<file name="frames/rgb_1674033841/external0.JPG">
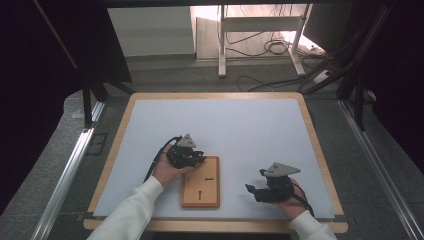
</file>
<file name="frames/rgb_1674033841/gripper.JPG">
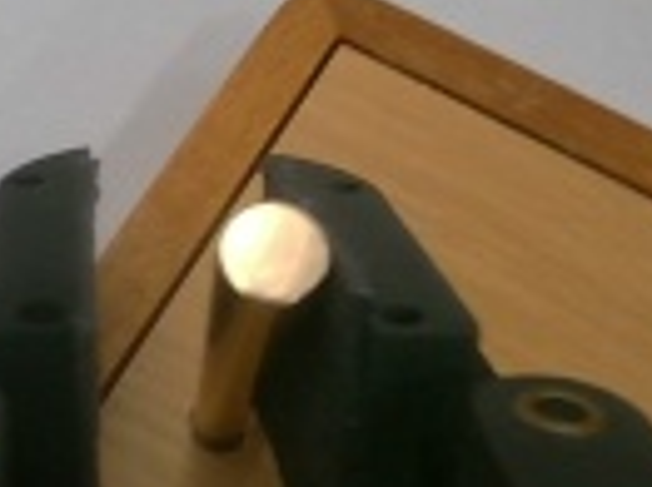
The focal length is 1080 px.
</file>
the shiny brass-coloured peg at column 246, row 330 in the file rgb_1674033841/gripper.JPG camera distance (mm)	91
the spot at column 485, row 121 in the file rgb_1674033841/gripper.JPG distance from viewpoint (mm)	135
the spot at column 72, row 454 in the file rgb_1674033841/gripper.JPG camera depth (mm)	78
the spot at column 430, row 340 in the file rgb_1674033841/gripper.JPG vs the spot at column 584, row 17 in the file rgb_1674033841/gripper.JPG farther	spot at column 584, row 17 in the file rgb_1674033841/gripper.JPG
